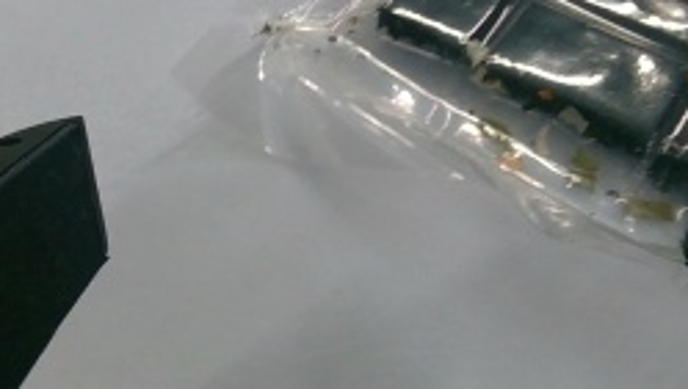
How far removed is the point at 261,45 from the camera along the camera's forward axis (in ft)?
0.626

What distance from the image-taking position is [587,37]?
0.161 m

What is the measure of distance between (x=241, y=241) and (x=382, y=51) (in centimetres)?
7.3

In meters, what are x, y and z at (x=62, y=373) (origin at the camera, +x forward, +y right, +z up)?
(0.141, -0.065, -0.041)

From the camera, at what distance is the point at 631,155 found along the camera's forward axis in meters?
0.150

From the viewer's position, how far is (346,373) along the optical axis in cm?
13.8

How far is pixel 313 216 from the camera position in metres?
0.159

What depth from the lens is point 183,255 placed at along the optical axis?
6.10 inches

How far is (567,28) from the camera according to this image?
163 millimetres

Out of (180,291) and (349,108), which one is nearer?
(180,291)

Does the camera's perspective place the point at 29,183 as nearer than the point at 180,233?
Yes

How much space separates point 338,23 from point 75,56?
0.280ft

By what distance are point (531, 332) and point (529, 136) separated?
5.4cm

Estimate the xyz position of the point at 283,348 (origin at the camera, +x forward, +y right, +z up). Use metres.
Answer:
(0.142, -0.014, -0.036)

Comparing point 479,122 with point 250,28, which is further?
point 250,28

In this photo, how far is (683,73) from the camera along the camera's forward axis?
0.153 m

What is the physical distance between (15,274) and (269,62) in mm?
127
